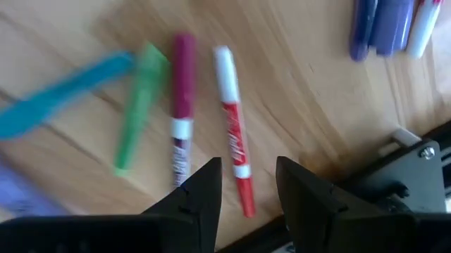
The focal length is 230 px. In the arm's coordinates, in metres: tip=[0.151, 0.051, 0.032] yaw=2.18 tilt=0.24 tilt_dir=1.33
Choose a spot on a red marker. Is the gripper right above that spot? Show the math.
Red marker: at (234, 143)
Spot straight below the gripper: (234, 121)
Gap right in the picture ≈ 0.000 m
Gap up in the picture ≈ -0.017 m
Picture right, in the arm's axes = (cos(yaw), sin(yaw)) = (cos(2.18), sin(2.18)) = (-0.572, 0.820)
Picture up, in the arm's axes = (-sin(yaw), cos(yaw)) = (-0.820, -0.572)
Move = gap right · picture right + gap up · picture up = 0.000 · (-0.572, 0.820) + (-0.017) · (-0.820, -0.572) = (0.014, 0.010) m
New position = tip + move = (0.151, 0.051) + (0.014, 0.010) = (0.165, 0.061) m
Length of the move = √(0.014² + 0.010²) = 0.017 m
Lined up (within 0.02 m)? 0.017 < 0.02, so yes
